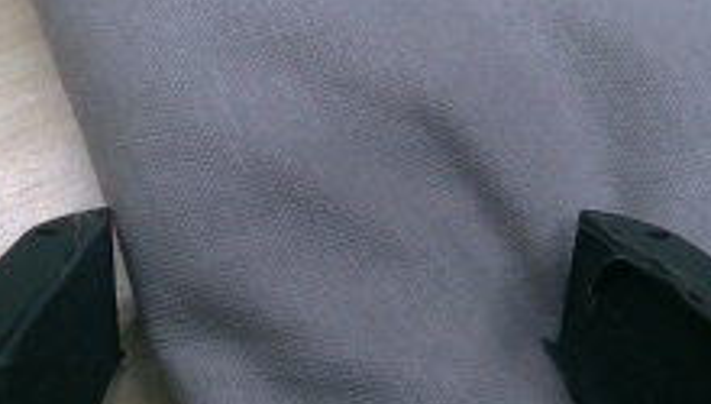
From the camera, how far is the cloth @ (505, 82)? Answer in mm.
106
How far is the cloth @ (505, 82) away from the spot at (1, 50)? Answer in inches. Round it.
3
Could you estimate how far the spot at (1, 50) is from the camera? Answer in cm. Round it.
12
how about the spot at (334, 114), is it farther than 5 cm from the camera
Yes.
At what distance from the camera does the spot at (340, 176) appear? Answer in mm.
94
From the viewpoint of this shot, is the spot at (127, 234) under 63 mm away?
No.
